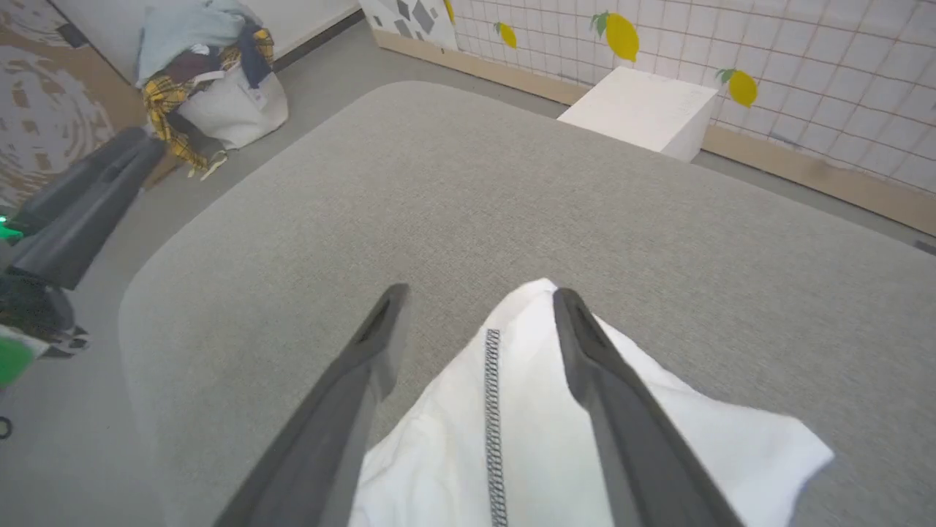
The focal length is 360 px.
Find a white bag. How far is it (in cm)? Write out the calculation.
Pixel: (235, 112)
Edges: (204, 133), (278, 81)
Span in pixels = sqrt((278 - 204)**2 + (133 - 81)**2) = 90 px
Physical span ~ 33.1 cm
Depth = focal length * physical span / span in pixels = 360 * 33.1 / 90 = 132.4 cm
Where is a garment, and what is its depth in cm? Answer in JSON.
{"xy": [167, 92], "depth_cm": 106.5}
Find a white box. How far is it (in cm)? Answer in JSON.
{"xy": [645, 108], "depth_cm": 69.2}
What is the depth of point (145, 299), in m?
0.377
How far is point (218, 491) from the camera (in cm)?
22.9
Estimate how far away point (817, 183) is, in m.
0.653
